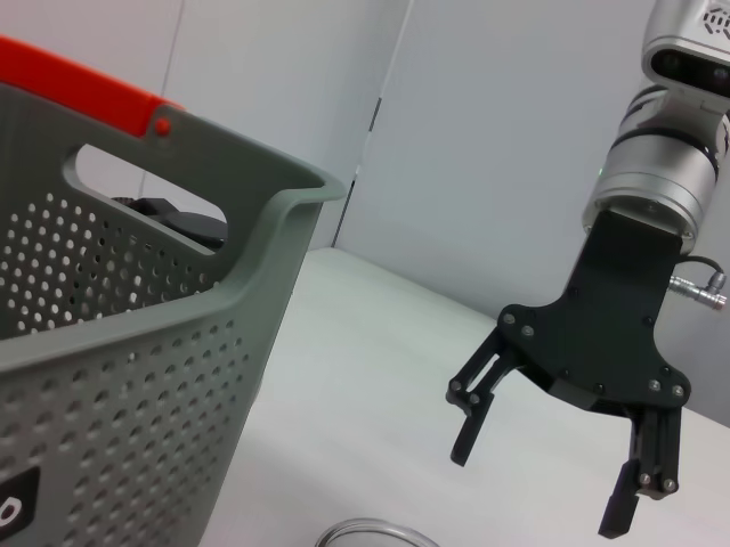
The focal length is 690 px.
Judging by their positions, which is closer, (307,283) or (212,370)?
(212,370)

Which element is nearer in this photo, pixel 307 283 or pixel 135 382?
pixel 135 382

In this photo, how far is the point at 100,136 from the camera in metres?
0.37

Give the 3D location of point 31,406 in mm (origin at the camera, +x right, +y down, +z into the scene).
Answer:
(-85, 34, 182)

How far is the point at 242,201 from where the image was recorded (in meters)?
0.34

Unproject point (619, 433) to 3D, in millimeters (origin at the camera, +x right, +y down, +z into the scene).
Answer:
(245, 145, 652)

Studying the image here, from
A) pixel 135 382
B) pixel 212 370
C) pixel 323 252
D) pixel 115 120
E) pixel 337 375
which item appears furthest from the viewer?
pixel 323 252

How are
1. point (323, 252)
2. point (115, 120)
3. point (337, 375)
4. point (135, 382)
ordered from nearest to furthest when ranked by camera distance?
1. point (135, 382)
2. point (115, 120)
3. point (337, 375)
4. point (323, 252)

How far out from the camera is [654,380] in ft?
1.02

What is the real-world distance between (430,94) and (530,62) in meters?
0.12

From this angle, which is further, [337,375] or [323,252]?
[323,252]

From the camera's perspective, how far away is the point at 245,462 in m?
0.42

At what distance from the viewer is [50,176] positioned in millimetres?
387

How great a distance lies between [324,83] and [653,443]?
558 millimetres

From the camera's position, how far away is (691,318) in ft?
2.72

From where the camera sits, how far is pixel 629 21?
30.64 inches

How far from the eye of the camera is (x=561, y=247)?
85.4 cm

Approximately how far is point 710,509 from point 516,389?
0.19 meters

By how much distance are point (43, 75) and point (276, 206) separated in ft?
0.69

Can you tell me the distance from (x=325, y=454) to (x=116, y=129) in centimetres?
23.7

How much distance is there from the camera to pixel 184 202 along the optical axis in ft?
2.03

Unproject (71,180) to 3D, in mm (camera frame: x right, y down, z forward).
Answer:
(-158, -54, 387)

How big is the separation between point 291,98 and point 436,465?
40.5 centimetres
